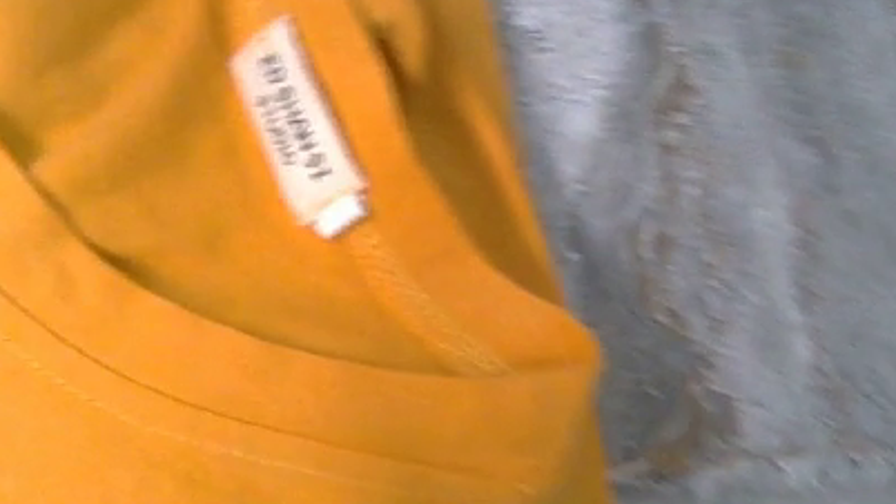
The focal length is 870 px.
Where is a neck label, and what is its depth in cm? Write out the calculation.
Location: (297, 123)
Endpoints: (261, 147), (332, 115)
Size in pixels = sqrt((332 - 261)^2 + (147 - 115)^2) = 78 px
Real size: about 1.6 cm
Distance = focal length * real size / size in pixels = 870 * 1.6 / 78 = 17.8 cm
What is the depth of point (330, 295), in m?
0.171
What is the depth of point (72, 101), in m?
0.169
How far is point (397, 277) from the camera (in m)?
0.171
